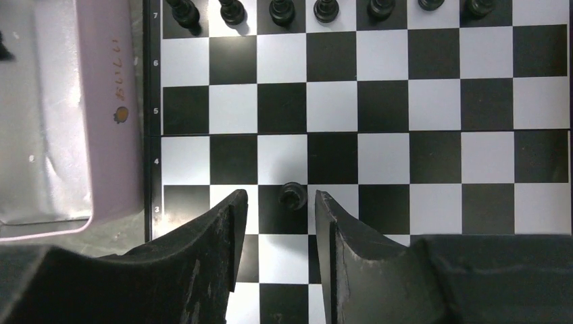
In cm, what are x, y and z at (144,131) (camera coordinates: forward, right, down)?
(19.4, -9.8, -2.0)

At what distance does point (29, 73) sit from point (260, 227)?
206 mm

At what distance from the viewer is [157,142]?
7.59 inches

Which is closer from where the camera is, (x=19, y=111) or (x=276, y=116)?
(x=276, y=116)

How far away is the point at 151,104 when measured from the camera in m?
0.193

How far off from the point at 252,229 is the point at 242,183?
0.030 metres

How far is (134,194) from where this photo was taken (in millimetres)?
195

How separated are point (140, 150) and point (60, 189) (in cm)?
6.9

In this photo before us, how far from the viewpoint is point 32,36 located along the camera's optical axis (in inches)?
8.41

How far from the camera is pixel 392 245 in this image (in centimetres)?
7.9

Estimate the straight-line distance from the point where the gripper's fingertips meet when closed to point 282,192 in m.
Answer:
0.036

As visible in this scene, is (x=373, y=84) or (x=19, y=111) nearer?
(x=373, y=84)

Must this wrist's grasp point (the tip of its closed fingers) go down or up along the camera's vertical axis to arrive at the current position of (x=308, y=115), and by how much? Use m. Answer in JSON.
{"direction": "up", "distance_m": 0.047}

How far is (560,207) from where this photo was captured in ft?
0.577

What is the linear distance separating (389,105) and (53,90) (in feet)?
0.781

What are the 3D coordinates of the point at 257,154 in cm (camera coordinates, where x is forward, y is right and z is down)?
(18.8, -2.2, -0.4)

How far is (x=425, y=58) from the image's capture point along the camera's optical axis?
0.181 metres

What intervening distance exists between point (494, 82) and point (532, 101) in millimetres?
26

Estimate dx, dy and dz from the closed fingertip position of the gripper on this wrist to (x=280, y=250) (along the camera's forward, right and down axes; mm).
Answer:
(37, -2, 39)

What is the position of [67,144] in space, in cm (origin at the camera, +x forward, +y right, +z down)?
(21.2, -16.4, -1.2)

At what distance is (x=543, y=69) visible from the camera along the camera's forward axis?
0.579 ft

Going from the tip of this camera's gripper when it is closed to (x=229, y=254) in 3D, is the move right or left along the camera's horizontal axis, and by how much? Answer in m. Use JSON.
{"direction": "left", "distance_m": 0.017}

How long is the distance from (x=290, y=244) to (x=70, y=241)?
165mm

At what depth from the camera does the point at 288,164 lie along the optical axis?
186mm

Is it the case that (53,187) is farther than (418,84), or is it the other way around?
(53,187)
